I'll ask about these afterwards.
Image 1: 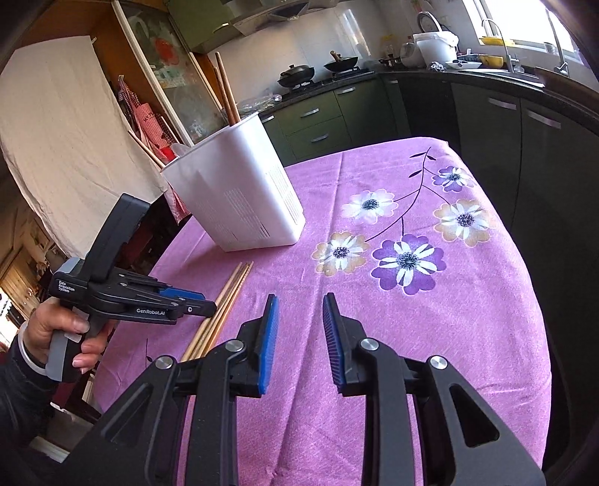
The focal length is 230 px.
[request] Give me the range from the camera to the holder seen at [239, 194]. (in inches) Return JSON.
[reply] {"value_in": 9.5}
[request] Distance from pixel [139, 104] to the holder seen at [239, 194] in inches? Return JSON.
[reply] {"value_in": 53.2}
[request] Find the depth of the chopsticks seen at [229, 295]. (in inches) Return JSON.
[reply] {"value_in": 10.4}
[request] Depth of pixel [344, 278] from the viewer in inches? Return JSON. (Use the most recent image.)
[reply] {"value_in": 8.5}
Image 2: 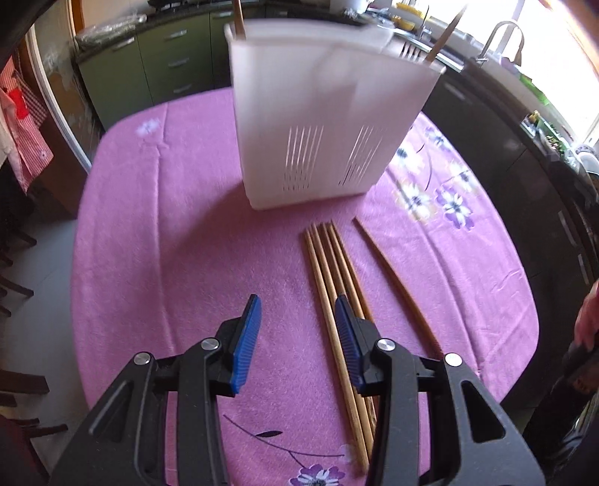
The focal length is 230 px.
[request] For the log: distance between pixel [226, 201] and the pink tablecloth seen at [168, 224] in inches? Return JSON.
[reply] {"value_in": 2.5}
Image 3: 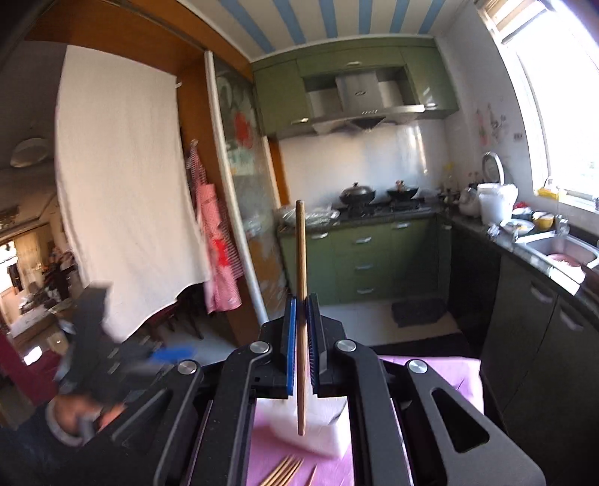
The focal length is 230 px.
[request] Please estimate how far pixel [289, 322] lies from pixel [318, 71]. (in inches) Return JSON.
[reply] {"value_in": 81.9}
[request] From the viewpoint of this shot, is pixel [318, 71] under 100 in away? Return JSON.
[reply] {"value": true}
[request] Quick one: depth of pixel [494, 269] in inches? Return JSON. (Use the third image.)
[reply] {"value_in": 30.1}
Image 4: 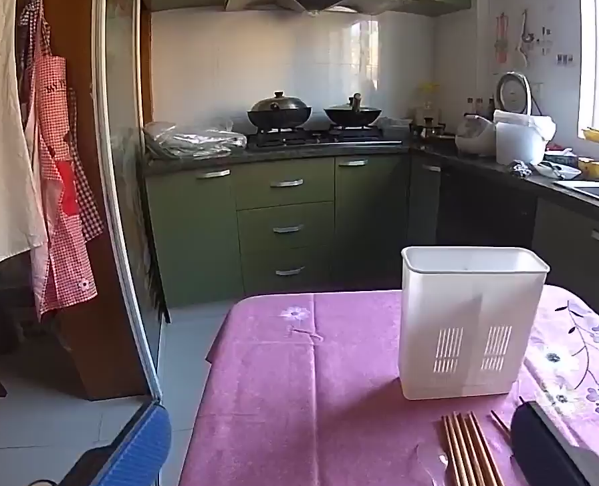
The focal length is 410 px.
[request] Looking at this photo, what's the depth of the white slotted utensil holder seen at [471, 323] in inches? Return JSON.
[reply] {"value_in": 14.5}
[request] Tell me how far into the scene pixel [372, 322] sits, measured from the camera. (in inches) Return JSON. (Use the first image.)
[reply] {"value_in": 6.7}
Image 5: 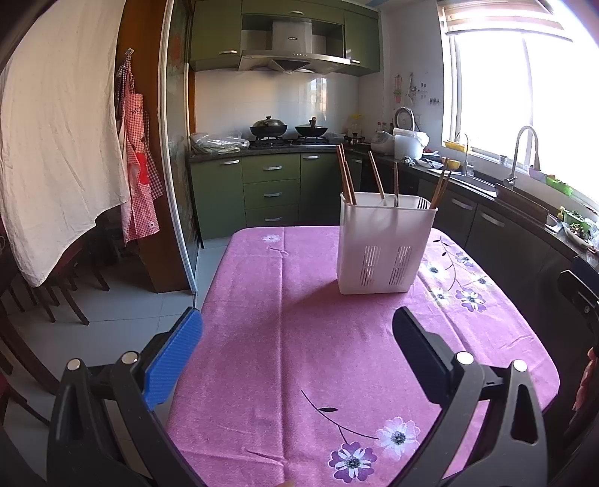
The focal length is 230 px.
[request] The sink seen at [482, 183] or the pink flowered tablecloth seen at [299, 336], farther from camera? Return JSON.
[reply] {"value": "sink"}
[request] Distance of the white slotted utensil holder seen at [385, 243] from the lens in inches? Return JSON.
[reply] {"value_in": 12.5}
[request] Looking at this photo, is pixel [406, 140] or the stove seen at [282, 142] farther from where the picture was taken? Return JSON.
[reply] {"value": "stove seen at [282, 142]"}
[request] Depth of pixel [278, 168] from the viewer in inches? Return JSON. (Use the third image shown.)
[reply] {"value_in": 84.1}
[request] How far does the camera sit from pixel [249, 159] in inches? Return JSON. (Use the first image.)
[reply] {"value_in": 8.3}
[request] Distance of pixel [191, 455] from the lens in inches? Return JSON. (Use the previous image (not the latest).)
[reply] {"value_in": 13.9}
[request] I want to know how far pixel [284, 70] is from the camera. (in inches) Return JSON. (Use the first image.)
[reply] {"value_in": 65.2}
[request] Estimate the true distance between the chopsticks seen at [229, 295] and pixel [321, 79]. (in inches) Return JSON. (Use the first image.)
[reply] {"value_in": 85.2}
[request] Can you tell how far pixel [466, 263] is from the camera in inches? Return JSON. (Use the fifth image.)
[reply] {"value_in": 17.3}
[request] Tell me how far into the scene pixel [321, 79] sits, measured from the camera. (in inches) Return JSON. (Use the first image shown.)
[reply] {"value_in": 66.9}
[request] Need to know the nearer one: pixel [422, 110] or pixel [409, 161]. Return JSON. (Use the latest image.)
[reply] {"value": "pixel [409, 161]"}
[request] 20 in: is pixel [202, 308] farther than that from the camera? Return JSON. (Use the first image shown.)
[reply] {"value": false}
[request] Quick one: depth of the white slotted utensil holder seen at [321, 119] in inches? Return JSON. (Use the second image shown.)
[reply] {"value_in": 5.2}
